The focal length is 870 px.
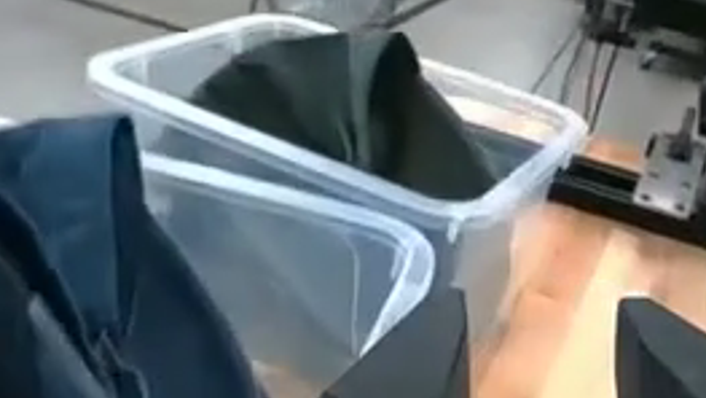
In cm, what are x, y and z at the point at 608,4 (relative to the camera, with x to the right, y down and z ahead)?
(32.1, -24.5, 105.6)

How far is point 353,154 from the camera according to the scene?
1.800 feet

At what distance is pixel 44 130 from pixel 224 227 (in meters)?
0.087

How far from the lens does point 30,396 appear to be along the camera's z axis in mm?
310

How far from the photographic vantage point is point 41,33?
11.735 feet

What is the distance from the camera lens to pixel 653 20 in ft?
3.383

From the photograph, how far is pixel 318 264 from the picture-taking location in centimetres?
40.4

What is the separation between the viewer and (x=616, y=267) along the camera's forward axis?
0.674 m

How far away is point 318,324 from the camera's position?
419mm

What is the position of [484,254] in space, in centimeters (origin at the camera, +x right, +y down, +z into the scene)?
(7.4, 3.0, 47.6)

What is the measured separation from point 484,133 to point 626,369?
489mm

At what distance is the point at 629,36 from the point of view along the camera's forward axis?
1.070 meters

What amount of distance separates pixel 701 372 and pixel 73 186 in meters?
0.353

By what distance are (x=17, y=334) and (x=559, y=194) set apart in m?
0.554

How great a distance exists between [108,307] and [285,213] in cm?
8.3

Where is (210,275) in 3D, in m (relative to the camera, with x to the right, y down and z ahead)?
(-0.066, 0.036, 0.429)

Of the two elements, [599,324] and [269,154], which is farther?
[599,324]

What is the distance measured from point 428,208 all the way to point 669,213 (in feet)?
1.277

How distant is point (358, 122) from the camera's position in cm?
55.1
